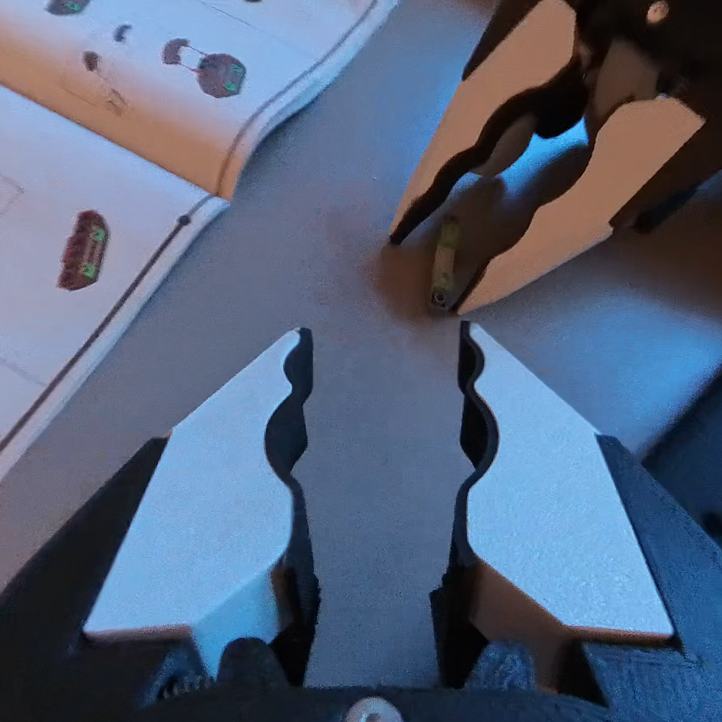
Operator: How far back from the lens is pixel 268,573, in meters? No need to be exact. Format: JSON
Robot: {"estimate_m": 0.07}
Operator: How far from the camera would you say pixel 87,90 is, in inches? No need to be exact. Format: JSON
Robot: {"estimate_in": 9}
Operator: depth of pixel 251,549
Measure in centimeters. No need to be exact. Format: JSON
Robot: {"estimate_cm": 7}
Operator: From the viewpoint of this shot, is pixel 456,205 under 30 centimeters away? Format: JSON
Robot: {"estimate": true}
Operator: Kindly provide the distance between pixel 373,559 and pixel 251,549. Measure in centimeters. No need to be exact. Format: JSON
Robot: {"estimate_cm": 11}
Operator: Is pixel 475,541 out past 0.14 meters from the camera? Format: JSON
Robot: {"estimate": false}
